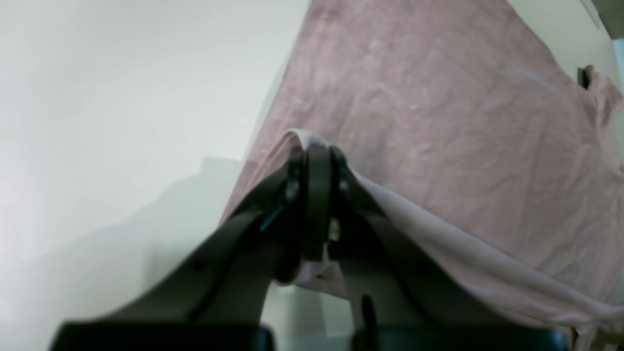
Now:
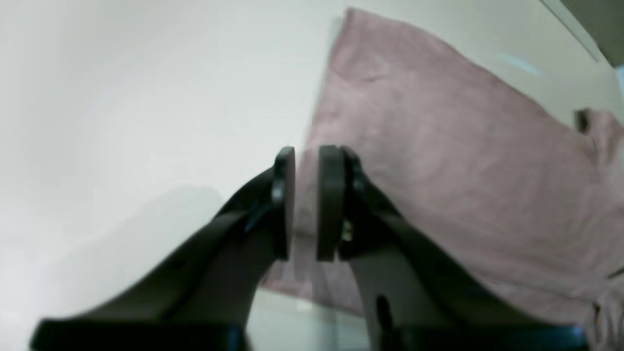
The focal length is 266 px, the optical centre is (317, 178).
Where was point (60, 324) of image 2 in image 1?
on the gripper
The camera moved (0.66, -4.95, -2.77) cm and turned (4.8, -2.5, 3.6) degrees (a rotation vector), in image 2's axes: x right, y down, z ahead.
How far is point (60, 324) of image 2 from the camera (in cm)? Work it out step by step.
Same point in image 1: it moves with the camera, so can't triangulate
Estimated depth ≈ 3.9 cm
